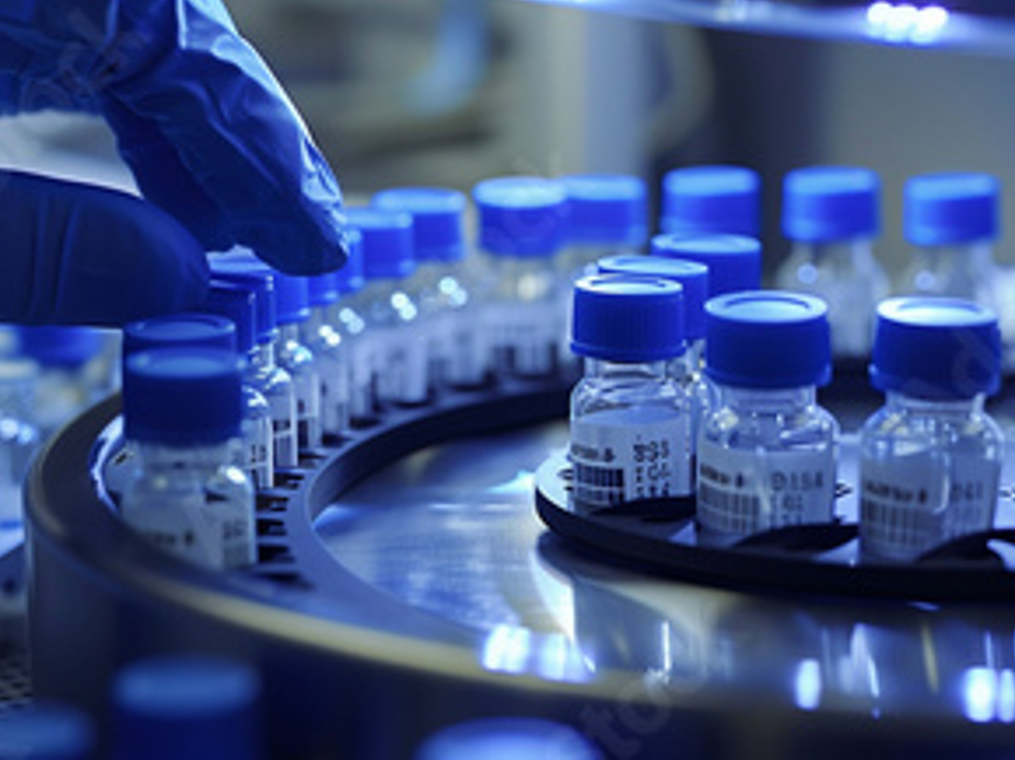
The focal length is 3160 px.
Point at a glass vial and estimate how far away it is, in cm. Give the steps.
Pixel: (929, 429)
Opposite edges: (911, 558), (946, 299)
Size in pixels = sqrt((946 - 911)**2 + (558 - 299)**2) = 261 px
Real size ~ 3.8 cm
Depth = focal length * real size / size in pixels = 3160 * 3.8 / 261 = 46.0 cm
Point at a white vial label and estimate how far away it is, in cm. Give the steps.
Pixel: (761, 488)
Opposite edges: (698, 492), (834, 488)
Size in pixels = sqrt((834 - 698)**2 + (492 - 488)**2) = 136 px
Real size ~ 2.0 cm
Depth = focal length * real size / size in pixels = 3160 * 2.0 / 136 = 46.5 cm
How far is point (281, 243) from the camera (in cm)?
50.5
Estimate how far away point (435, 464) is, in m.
0.54
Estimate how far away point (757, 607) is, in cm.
45.8
